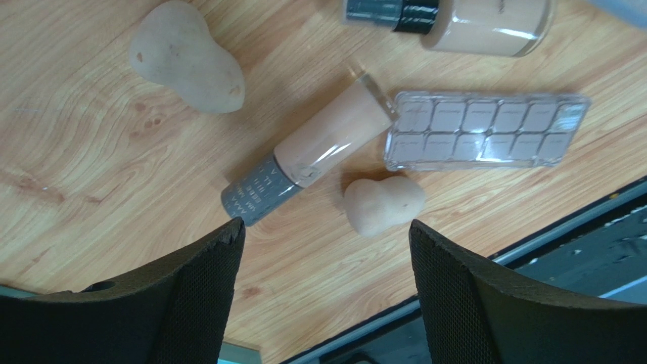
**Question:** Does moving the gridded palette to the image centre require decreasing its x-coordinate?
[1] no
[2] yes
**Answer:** 2

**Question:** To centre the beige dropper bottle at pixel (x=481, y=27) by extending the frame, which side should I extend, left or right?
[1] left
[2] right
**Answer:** 2

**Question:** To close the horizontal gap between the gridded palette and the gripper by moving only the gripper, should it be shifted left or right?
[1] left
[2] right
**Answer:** 2

